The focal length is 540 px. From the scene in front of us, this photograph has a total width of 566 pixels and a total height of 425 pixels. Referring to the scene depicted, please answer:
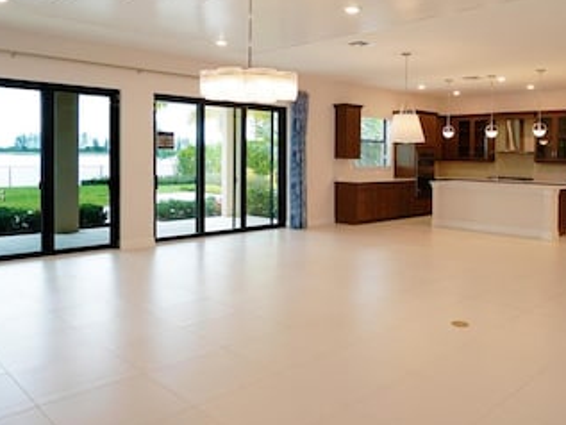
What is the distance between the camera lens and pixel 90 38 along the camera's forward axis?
7.28 metres

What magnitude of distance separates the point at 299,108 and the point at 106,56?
133 inches

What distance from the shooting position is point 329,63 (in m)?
8.57

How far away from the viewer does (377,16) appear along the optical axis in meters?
5.50

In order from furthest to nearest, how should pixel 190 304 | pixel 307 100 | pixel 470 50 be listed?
pixel 307 100 → pixel 470 50 → pixel 190 304

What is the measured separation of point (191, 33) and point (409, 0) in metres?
2.86

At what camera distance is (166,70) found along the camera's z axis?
8231mm

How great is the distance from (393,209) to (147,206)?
17.6 ft

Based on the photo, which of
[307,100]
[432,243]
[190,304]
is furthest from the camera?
[307,100]

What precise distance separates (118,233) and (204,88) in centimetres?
359

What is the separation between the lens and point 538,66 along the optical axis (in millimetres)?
8012

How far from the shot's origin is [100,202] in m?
8.03

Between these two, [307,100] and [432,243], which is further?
[307,100]

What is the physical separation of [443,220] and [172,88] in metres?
5.52

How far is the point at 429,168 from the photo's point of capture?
495 inches

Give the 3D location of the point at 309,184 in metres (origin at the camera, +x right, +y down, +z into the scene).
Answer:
(0.54, -0.53, 10.23)

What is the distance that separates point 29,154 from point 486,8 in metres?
5.78

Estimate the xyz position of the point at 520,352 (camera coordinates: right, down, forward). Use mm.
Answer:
(1651, 970, 3629)

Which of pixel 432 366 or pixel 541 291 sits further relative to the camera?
pixel 541 291

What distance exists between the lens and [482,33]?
6.02m

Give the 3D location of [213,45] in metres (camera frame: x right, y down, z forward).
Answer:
(-0.90, -2.25, 7.40)

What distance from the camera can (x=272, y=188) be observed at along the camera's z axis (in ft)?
33.0

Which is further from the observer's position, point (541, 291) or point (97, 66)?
point (97, 66)
